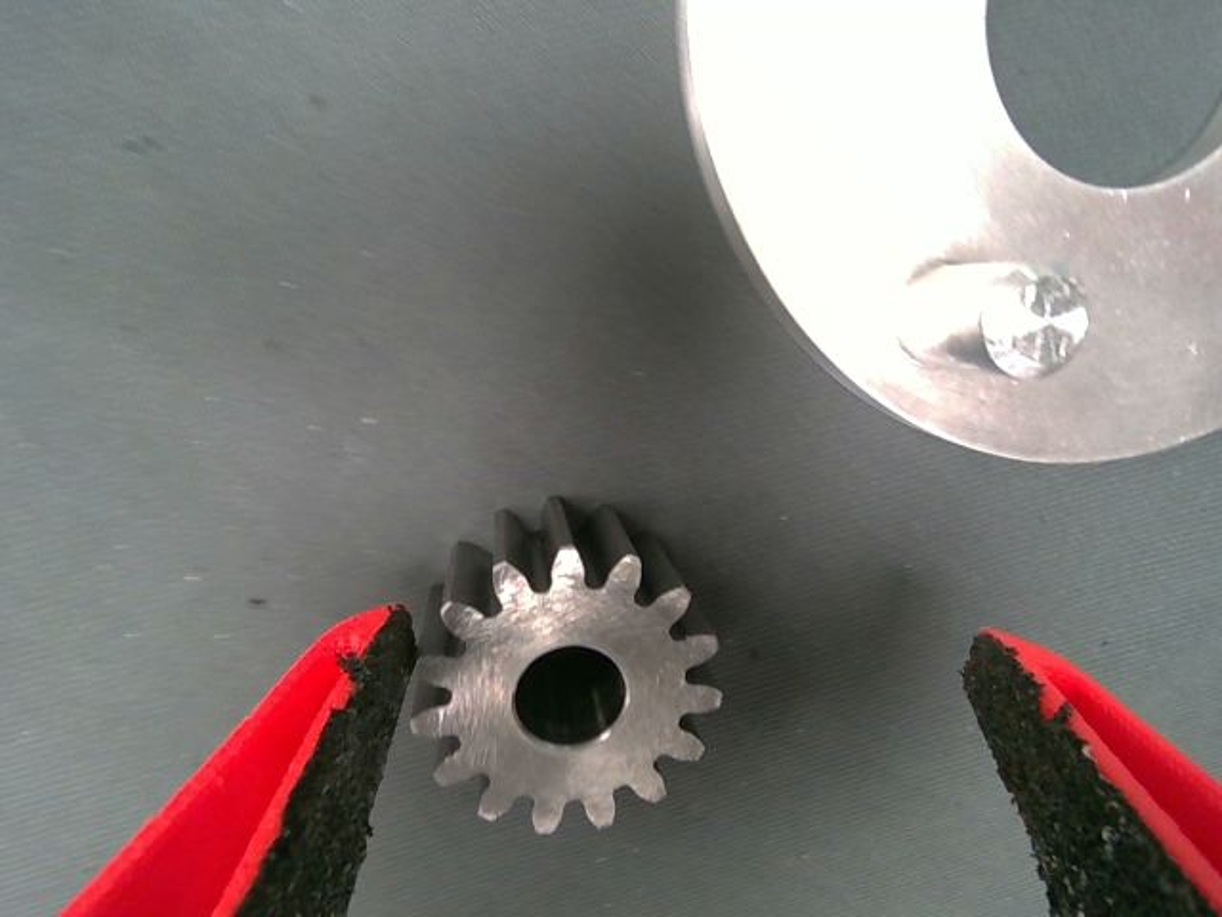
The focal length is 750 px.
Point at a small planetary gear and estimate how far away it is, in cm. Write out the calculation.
Location: (562, 692)
Opposite edges: (536, 827), (608, 508)
Size in pixels = √((608 − 536)² + (827 − 508)²) = 327 px
True size ≈ 4.6 cm
Depth = focal length × true size ÷ size in pixels = 750 × 4.6 ÷ 327 = 10.6 cm
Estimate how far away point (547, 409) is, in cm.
11.1
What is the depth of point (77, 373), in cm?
9.9
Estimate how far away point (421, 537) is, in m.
0.112
